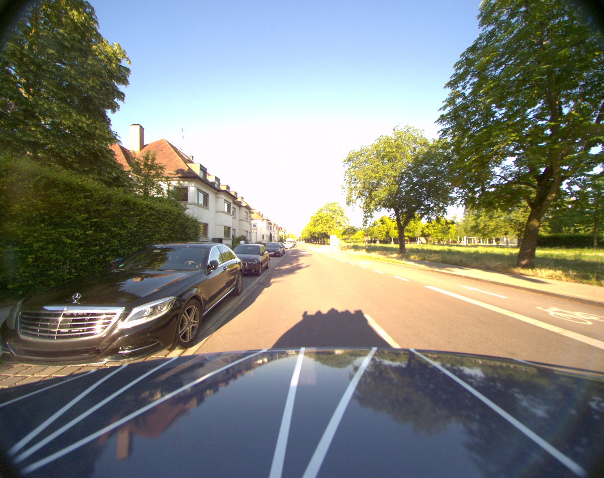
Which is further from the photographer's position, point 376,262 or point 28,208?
point 376,262

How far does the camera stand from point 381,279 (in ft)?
28.9

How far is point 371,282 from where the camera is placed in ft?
27.2

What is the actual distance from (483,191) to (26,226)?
1452 cm

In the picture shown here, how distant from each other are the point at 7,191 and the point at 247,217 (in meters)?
31.5

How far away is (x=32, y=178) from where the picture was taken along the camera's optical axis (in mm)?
4572

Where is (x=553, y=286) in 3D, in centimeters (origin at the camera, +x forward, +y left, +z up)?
(648, -764, -138)

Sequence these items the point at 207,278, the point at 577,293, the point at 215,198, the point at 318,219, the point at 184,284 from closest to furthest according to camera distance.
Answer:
the point at 184,284 → the point at 207,278 → the point at 577,293 → the point at 215,198 → the point at 318,219

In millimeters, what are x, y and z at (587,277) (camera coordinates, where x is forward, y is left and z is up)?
(7033, -9434, -1207)

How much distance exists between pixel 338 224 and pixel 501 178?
44.7m

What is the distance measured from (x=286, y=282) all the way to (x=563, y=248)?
123 ft

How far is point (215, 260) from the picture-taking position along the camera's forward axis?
4.75 m

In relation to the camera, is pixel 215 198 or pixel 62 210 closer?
pixel 62 210

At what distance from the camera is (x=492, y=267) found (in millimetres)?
9749

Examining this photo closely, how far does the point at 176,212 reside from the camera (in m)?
9.98

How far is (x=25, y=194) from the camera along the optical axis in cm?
427

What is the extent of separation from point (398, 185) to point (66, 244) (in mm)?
17914

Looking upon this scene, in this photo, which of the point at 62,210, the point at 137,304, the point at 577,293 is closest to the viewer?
the point at 137,304

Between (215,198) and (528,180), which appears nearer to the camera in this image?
(528,180)

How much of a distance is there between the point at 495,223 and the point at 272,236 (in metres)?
50.9

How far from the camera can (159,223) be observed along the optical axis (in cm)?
890

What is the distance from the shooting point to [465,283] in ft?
25.0

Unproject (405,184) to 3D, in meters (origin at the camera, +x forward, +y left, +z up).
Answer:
(15.64, -7.57, 4.19)
